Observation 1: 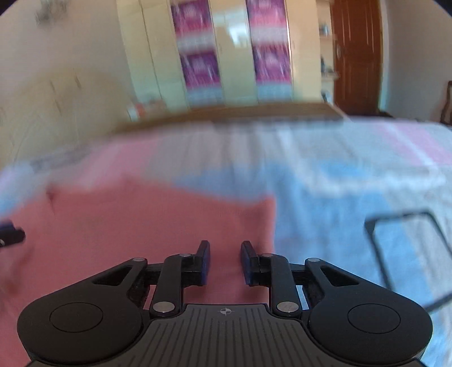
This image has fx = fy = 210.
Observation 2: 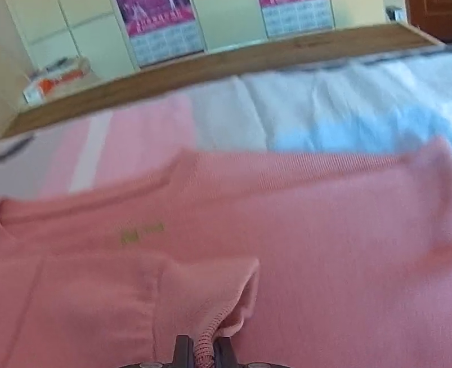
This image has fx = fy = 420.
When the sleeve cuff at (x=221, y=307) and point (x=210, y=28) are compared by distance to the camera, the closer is the sleeve cuff at (x=221, y=307).
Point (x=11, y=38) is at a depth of 83.0in.
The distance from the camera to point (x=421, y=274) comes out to 7.7in.
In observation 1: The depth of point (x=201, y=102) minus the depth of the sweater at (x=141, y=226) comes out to 79.6in.
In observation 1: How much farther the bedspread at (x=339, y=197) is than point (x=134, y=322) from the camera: 5.9in.
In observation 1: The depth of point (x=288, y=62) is 73.4in.
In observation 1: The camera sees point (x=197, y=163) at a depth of 11.5in.
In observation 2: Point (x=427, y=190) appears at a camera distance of 9.6in.
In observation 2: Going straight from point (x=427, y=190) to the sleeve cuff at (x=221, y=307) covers 6.5in.
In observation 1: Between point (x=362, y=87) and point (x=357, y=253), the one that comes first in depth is point (x=357, y=253).
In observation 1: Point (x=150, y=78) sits 80.3in from the camera.
